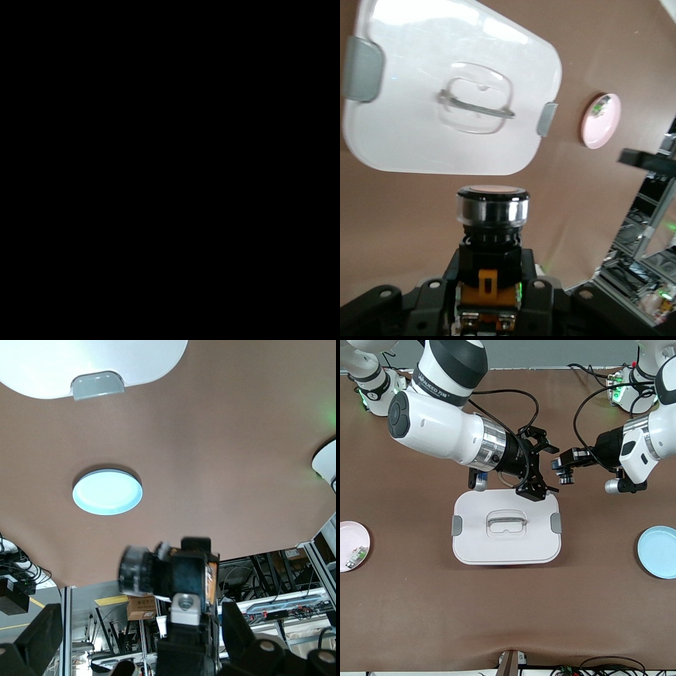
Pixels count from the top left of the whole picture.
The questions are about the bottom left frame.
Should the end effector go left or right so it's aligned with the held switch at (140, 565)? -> Left
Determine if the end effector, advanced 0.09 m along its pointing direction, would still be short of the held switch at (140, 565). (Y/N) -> Y
